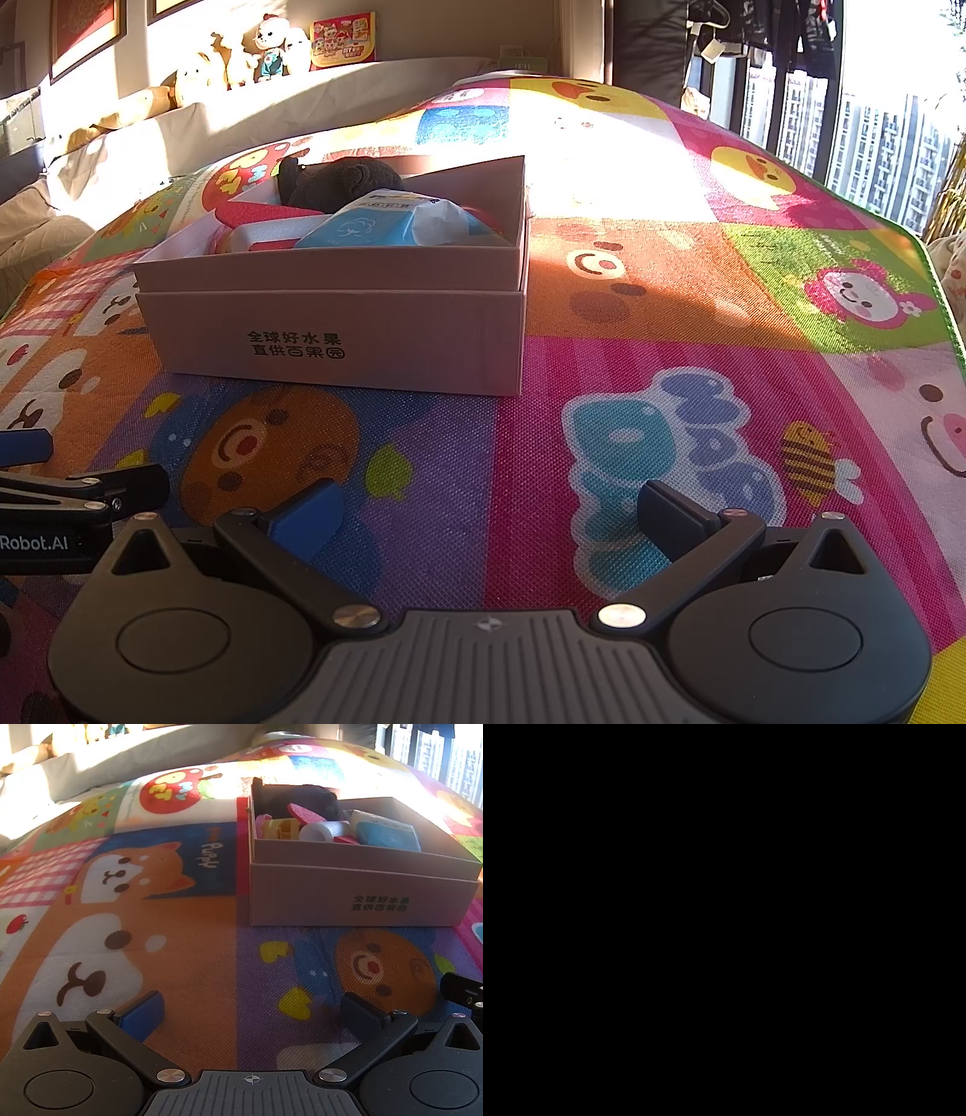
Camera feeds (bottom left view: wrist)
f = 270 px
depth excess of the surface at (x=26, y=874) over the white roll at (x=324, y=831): 13 centimeters
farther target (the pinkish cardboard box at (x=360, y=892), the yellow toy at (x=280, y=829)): the yellow toy
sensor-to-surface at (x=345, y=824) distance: 22 centimeters
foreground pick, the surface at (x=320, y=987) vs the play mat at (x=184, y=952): the surface at (x=320, y=987)
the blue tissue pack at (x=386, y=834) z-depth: 20 centimeters
